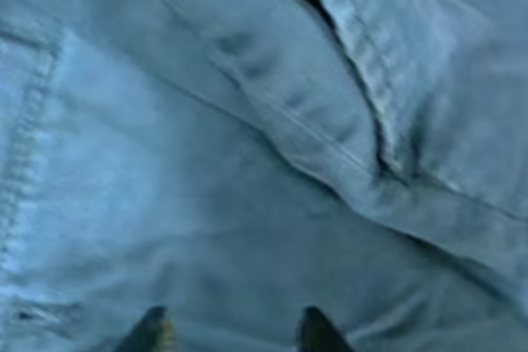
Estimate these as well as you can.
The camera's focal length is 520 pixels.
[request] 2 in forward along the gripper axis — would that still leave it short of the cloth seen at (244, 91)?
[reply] yep
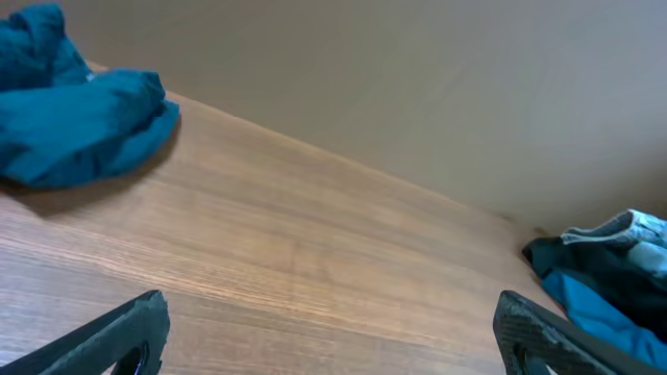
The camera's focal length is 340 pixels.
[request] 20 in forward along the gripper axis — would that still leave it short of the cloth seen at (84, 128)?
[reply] nope
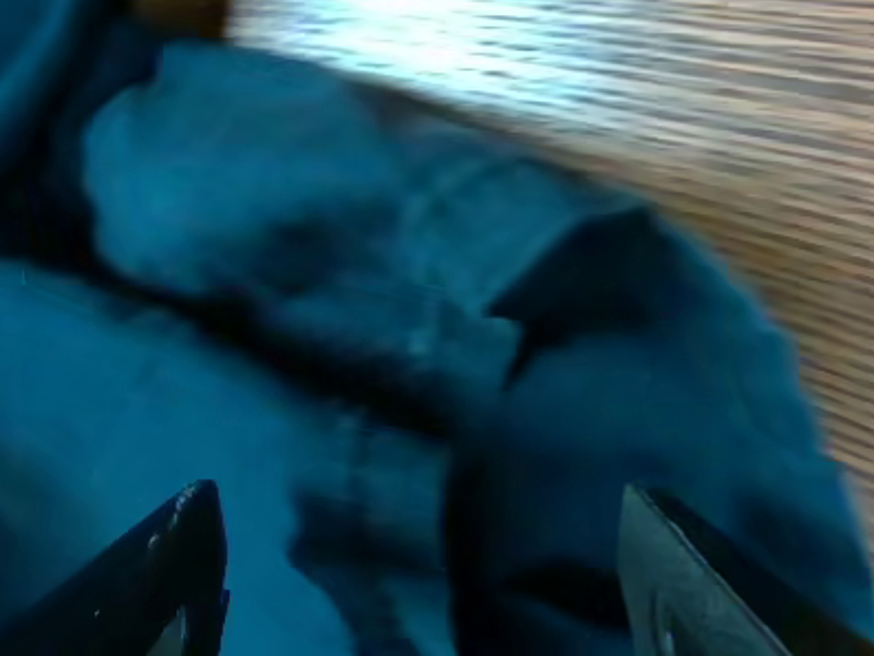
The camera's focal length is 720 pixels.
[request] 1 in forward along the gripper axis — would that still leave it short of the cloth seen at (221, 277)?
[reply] yep
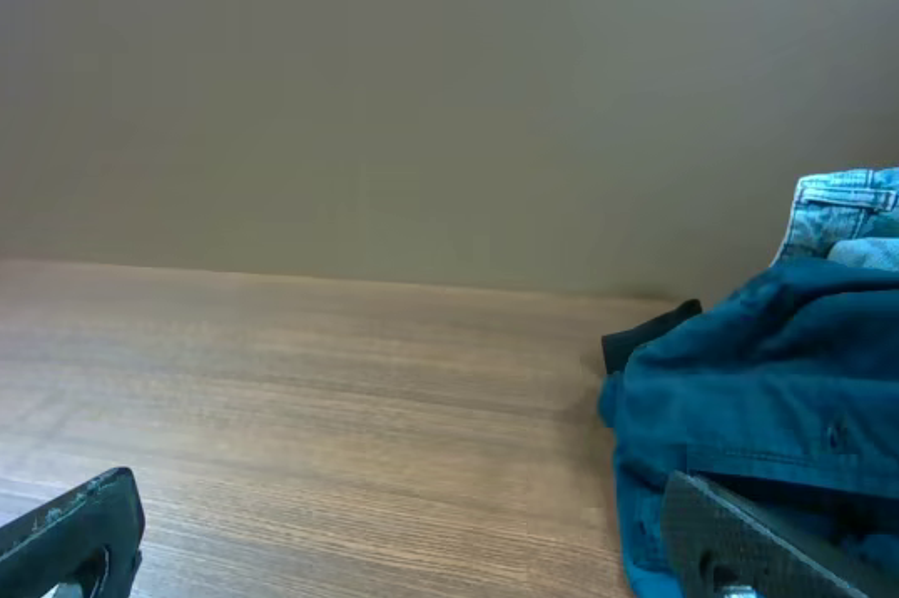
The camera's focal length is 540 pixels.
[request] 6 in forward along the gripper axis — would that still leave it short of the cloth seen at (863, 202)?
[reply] yep
